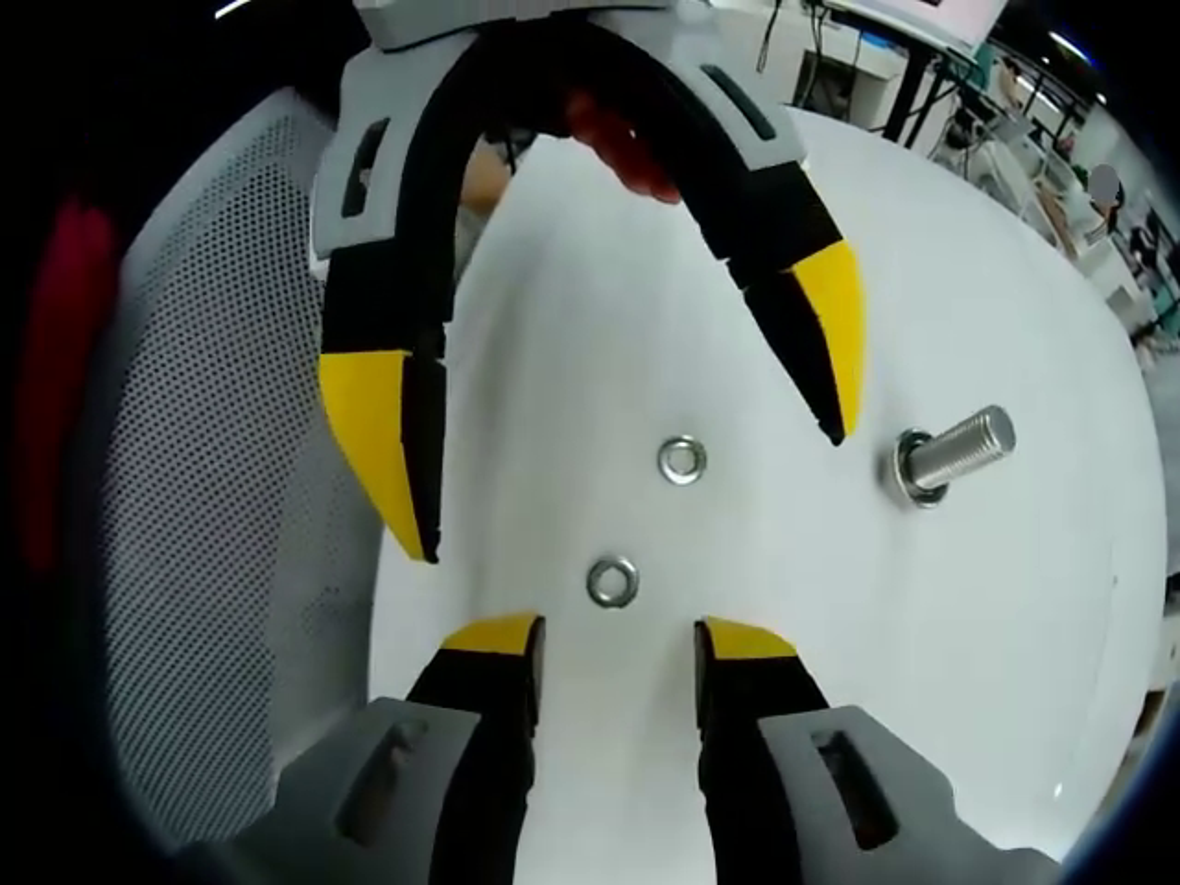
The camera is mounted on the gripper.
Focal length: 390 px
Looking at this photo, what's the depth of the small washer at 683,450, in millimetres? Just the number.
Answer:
154
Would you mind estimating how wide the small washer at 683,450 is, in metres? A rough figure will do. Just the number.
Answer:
0.02
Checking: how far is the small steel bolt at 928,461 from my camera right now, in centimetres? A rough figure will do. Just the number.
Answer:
12
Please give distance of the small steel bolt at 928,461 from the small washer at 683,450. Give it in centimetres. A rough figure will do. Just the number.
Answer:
10
